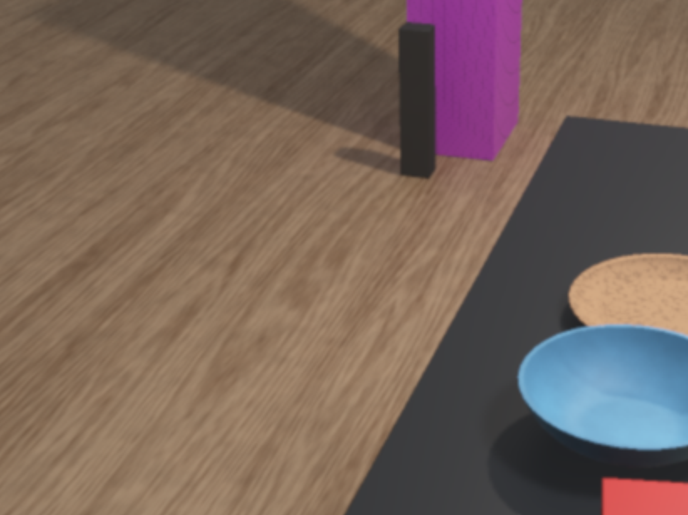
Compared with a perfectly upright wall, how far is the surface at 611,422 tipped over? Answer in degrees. 90 deg
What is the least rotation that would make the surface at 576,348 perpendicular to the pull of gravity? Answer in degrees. 62 deg
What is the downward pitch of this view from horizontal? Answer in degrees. 27 deg
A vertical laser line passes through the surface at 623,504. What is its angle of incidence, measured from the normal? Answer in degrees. 0 deg
